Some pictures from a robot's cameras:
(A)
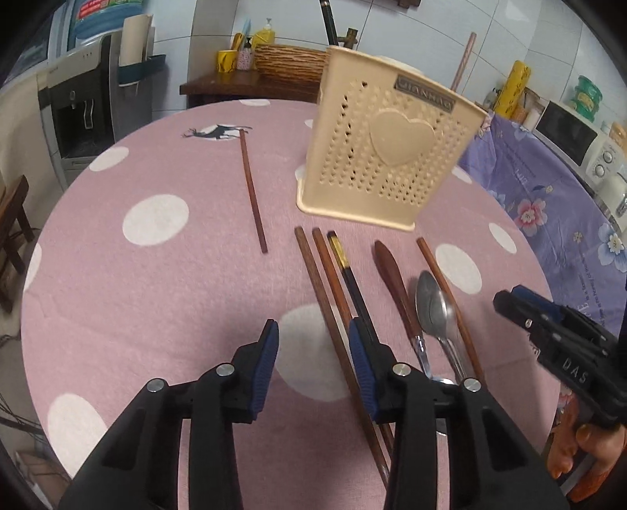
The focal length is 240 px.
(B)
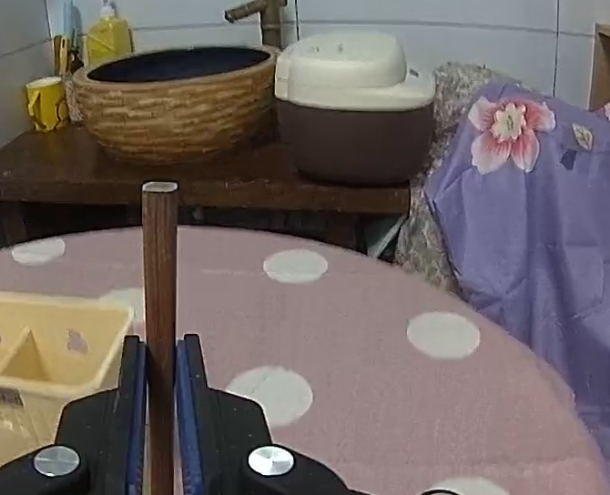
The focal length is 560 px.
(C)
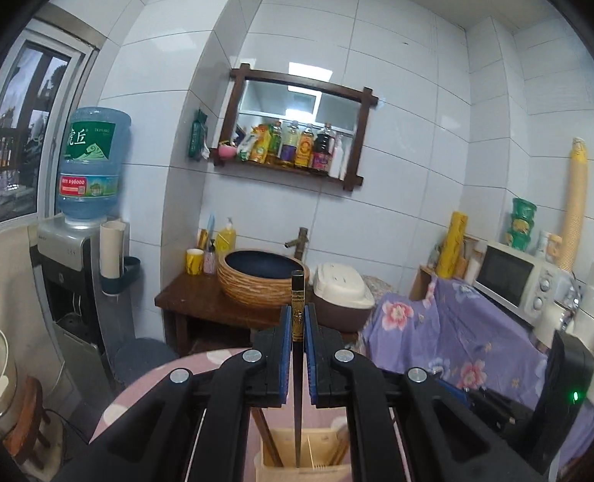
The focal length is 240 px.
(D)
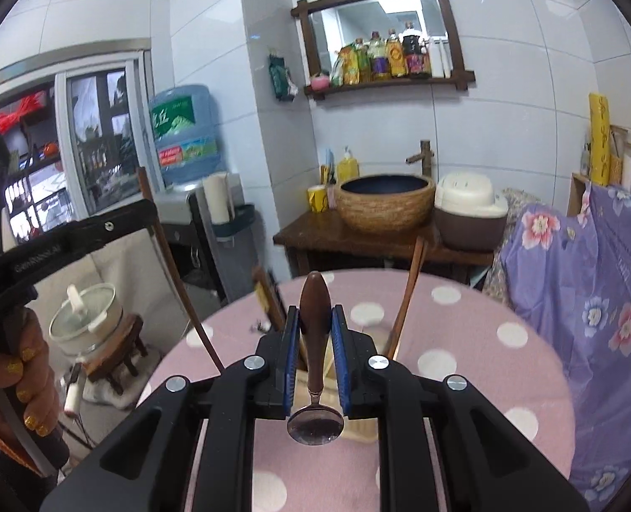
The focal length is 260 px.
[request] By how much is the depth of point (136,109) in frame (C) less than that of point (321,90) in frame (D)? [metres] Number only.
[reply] 0.327
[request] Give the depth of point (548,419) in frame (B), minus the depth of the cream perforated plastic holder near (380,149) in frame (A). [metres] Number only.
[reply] 0.240
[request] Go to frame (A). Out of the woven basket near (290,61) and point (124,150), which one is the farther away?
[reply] woven basket near (290,61)
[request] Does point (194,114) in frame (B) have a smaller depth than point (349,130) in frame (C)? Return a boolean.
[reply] true
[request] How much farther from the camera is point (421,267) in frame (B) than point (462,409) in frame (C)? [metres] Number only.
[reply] 0.792
